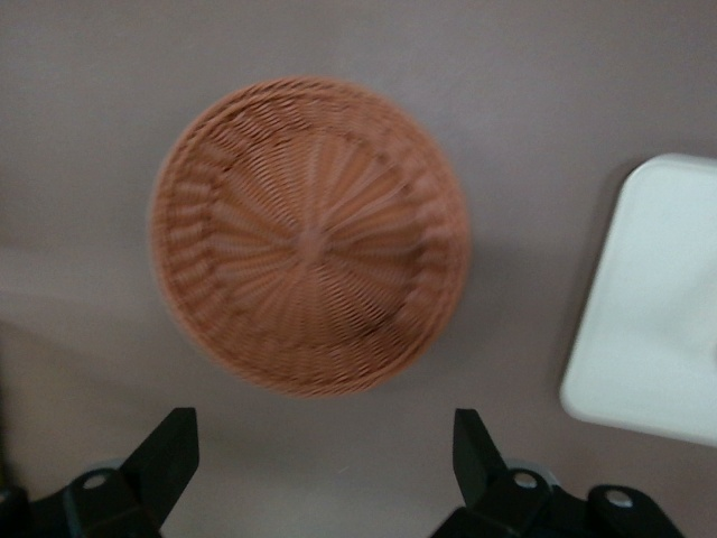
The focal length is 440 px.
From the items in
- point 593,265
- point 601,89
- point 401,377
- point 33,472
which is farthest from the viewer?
point 33,472

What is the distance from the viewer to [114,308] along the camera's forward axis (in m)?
0.497

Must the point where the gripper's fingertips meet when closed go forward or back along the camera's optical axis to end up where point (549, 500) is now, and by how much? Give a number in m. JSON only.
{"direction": "back", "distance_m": 0.065}

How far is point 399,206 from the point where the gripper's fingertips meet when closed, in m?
0.285

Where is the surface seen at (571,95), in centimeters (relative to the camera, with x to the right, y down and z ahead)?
(19.0, -16.2, 39.1)

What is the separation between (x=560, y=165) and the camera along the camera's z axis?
0.406 m

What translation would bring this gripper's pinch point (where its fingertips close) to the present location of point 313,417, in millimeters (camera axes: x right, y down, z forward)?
(-44, 112, 338)

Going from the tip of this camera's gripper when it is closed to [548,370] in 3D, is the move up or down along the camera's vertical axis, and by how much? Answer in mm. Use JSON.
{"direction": "down", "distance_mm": 48}

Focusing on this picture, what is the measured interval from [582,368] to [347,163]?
1.038ft

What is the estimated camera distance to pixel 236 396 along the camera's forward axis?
0.506 meters

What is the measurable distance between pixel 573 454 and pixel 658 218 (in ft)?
0.866

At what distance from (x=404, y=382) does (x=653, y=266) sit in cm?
27.3

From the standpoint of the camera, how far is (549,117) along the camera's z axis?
1.302 ft

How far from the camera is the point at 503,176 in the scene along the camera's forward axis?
41.4 centimetres

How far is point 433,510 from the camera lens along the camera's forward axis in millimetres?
512

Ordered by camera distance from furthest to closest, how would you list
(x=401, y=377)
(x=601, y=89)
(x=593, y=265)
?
(x=401, y=377) → (x=593, y=265) → (x=601, y=89)

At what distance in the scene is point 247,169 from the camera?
0.425 m

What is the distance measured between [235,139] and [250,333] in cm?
19.3

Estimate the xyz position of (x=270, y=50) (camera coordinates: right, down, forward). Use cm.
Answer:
(-8.6, -21.2, 41.0)

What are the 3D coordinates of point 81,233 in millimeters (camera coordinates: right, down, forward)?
(-311, -46, 479)

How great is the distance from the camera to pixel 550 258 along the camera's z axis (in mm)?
427

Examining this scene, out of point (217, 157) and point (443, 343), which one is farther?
point (443, 343)

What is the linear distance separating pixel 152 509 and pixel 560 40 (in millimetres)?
444

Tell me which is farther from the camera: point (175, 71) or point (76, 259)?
point (76, 259)

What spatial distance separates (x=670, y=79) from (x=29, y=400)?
779 mm

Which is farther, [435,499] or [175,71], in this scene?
[435,499]

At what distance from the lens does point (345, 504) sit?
1.722ft
